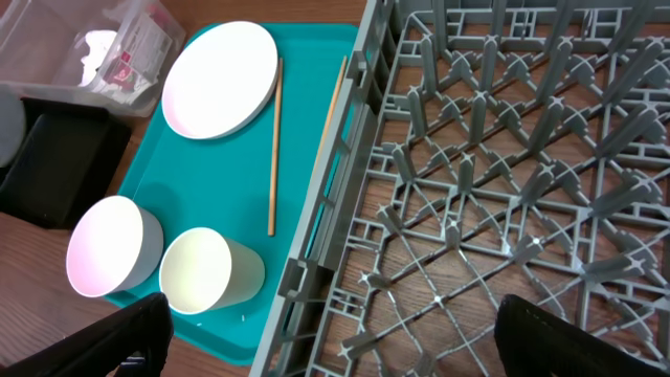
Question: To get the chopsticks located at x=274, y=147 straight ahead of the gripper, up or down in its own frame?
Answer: The gripper should go down.

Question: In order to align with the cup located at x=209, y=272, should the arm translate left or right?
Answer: For the cup located at x=209, y=272, it's left.

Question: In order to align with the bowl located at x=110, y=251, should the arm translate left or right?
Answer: For the bowl located at x=110, y=251, it's left.

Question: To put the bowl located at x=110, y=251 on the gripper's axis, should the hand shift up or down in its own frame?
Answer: Move down.

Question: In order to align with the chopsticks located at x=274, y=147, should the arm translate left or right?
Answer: For the chopsticks located at x=274, y=147, it's left.

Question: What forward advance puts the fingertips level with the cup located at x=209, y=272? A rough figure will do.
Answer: Roughly 17 centimetres ahead of the tips.

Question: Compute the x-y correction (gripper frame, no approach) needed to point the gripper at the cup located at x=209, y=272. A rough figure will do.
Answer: The gripper should go 11 centimetres to the left and 12 centimetres down.

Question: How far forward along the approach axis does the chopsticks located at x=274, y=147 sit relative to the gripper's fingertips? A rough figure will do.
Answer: 33 centimetres.

